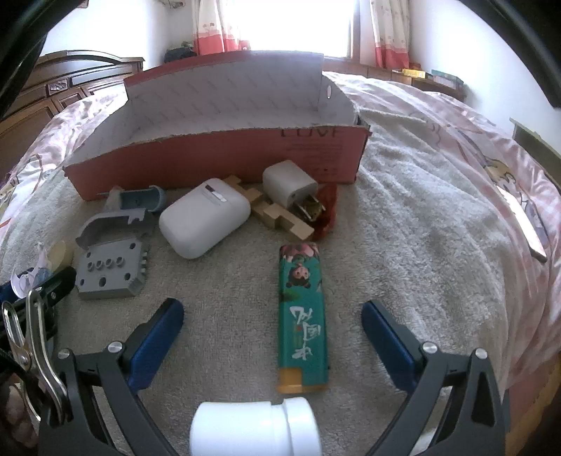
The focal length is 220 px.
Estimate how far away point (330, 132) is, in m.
0.128
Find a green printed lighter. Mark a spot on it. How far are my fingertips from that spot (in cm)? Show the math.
Where the fingertips would meet: at (272, 299), depth ≈ 12.9 cm
Green printed lighter: at (303, 316), depth ≈ 9.4 cm
Forward = object depth - fingertip depth = 9.4 - 12.9 = -3.5 cm
Right of the fingertips ≈ 1.4 cm
Down from the fingertips ≈ -0.1 cm
Straight-line distance = √(forward² + right² + down²) = √((-3.5)² + 1.4² + (-0.1)²) = 3.8 cm
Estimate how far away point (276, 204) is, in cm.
13.4
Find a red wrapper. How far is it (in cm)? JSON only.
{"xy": [329, 206], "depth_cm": 12.8}
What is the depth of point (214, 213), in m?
0.120
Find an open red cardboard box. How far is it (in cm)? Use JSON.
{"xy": [210, 165], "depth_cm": 14.5}
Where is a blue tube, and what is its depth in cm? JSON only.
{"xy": [140, 200], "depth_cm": 13.9}
